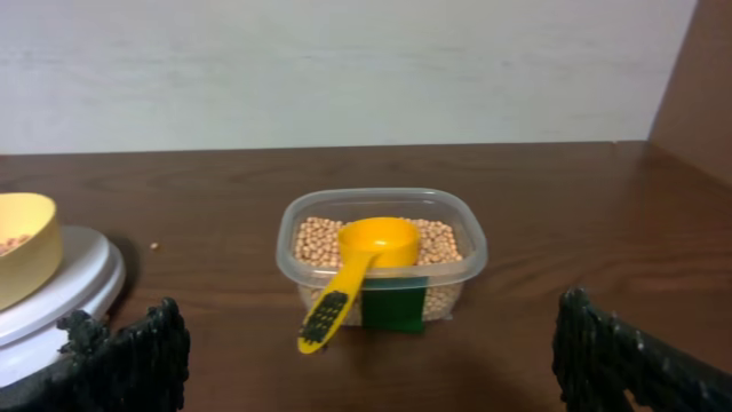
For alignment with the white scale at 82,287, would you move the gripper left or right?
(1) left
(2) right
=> 1
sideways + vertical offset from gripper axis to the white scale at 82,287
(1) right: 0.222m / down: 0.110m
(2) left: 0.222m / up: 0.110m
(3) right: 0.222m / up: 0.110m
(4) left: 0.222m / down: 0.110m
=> 4
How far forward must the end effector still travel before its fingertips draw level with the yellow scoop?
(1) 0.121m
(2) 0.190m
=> 2
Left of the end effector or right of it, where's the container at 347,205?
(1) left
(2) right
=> 1
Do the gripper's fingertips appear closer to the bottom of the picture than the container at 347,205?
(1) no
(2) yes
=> 2
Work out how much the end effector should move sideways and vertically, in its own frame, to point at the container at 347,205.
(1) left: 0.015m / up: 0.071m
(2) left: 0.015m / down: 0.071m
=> 2
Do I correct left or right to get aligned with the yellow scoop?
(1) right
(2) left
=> 1
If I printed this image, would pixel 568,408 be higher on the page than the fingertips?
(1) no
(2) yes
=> 1
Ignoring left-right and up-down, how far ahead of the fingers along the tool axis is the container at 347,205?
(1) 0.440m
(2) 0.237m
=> 2
